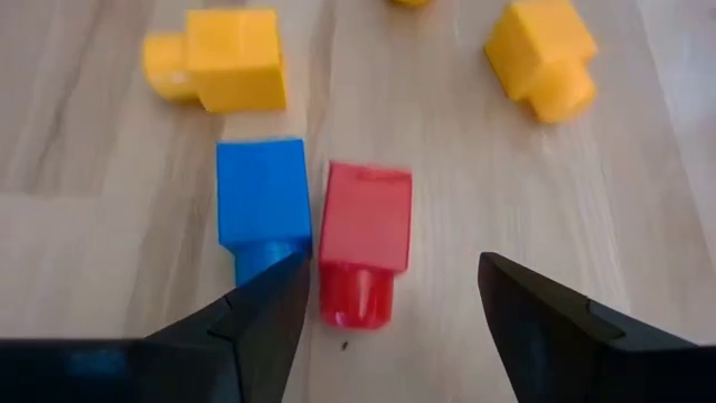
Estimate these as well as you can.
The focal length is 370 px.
For a robot that picked up the yellow block at (225, 54), which way would it carry it to reach the red block at (364, 251), left or right in the frame? Right.
Toward the yellow block at (225, 54) in the image: is the red block at (364, 251) moved up or down? Up.
